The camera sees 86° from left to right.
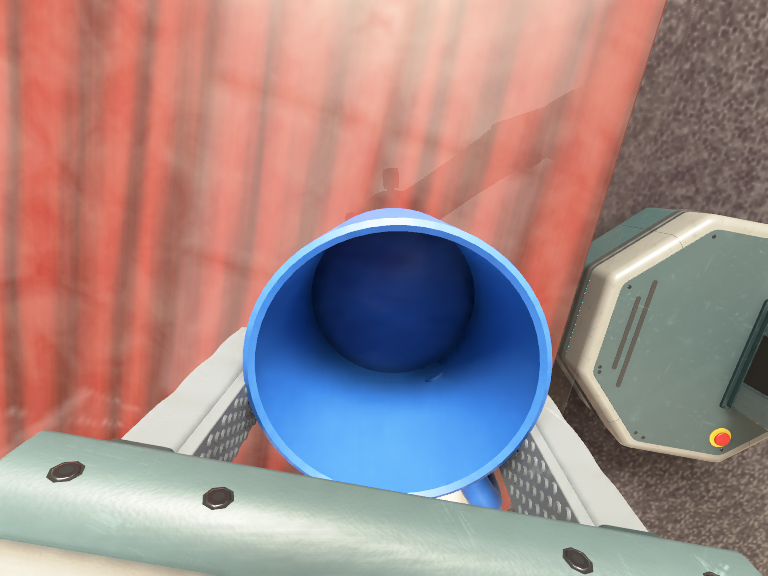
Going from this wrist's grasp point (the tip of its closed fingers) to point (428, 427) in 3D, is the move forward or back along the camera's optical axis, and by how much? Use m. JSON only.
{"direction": "back", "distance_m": 0.047}

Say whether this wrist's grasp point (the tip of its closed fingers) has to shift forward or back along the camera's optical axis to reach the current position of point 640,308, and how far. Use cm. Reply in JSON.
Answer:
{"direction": "forward", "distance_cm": 66.2}

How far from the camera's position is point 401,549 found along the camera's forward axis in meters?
0.062

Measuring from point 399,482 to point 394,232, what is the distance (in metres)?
0.105

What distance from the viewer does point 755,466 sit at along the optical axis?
1.256m

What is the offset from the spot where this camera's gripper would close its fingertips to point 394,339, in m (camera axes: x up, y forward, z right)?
(0.001, -0.004, 0.004)

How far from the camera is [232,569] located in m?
0.055

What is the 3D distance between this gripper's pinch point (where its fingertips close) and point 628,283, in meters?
0.825

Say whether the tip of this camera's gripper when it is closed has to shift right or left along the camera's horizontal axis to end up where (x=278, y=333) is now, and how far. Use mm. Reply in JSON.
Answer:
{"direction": "left", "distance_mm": 38}

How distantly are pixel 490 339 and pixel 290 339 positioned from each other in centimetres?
8.0

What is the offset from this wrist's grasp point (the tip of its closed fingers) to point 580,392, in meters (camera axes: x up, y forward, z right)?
(-0.246, 0.864, 0.510)

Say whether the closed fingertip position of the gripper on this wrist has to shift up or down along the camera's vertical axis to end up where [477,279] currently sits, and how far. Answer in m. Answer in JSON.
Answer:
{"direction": "up", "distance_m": 0.030}

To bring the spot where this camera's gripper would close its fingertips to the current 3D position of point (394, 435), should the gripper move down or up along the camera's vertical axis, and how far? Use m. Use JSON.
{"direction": "down", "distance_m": 0.031}

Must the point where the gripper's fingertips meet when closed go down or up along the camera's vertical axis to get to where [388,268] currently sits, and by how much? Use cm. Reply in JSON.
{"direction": "up", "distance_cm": 3.5}

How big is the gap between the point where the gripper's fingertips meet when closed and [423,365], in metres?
0.022

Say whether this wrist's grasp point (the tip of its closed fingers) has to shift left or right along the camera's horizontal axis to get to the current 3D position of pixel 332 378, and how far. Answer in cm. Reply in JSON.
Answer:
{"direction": "left", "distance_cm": 2.4}

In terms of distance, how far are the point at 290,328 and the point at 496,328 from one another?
3.17 inches

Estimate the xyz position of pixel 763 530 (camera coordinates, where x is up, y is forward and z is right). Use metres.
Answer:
(-0.774, 1.313, 1.212)

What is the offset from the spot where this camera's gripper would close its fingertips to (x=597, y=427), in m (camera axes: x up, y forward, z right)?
(-0.391, 1.025, 0.638)

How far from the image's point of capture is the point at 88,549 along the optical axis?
0.055 meters
